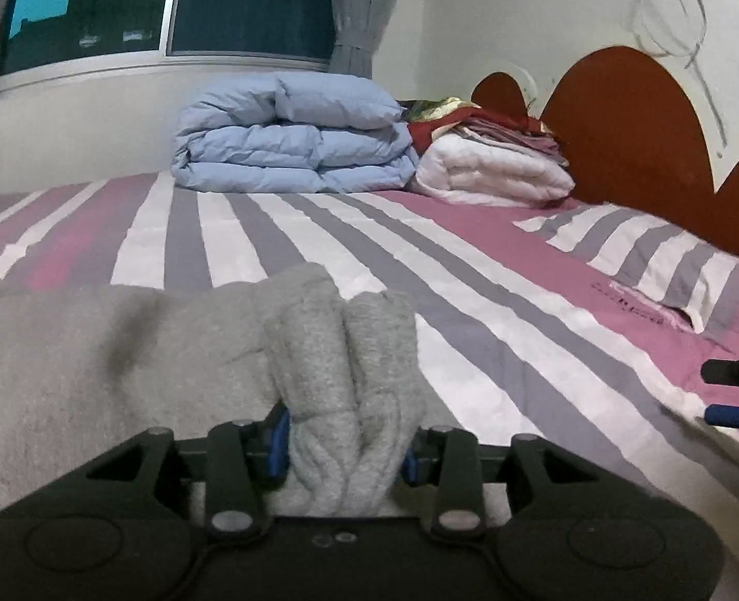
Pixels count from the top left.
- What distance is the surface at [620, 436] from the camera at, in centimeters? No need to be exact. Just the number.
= 21
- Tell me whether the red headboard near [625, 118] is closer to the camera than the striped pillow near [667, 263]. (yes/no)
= No
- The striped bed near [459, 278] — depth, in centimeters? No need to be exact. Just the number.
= 42
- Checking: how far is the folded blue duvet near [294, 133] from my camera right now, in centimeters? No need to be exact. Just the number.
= 74
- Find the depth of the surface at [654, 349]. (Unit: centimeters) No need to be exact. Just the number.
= 33
